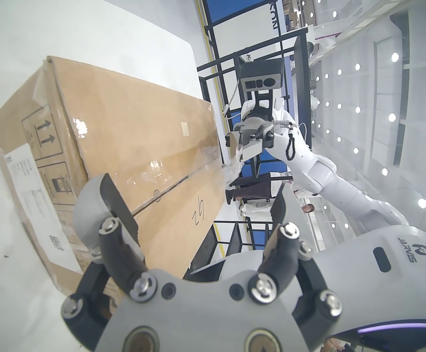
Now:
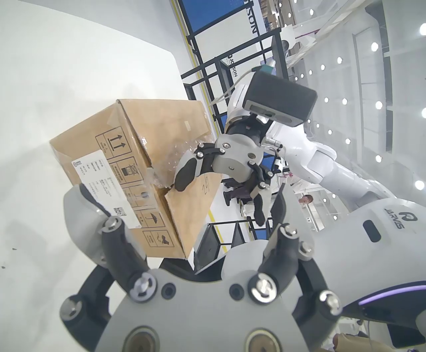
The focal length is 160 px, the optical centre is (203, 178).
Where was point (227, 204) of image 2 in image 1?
[228, 203]
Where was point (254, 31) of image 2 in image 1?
[275, 27]
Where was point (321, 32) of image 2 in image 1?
[343, 36]
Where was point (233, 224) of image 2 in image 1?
[233, 224]
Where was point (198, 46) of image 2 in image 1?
[216, 38]
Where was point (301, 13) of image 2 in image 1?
[324, 13]
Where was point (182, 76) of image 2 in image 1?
[198, 69]
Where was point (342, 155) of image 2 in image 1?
[349, 164]
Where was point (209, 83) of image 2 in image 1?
[223, 79]
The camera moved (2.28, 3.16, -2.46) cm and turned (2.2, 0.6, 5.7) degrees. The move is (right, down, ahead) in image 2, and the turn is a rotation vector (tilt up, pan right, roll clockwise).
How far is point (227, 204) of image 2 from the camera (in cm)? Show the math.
In image 1: (228, 203)
Lens distortion: small
Without the rotation = (228, 203) rotated by (-2.2, -0.6, -5.7) degrees = (229, 207)
Parallax in y = 207 - 204 = 3 px, too small to triangulate
Estimated depth ≈ 288.6 cm
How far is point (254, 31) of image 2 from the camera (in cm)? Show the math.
In image 1: (275, 27)
Lens distortion: too large to triangulate
Estimated depth ≈ 238.4 cm
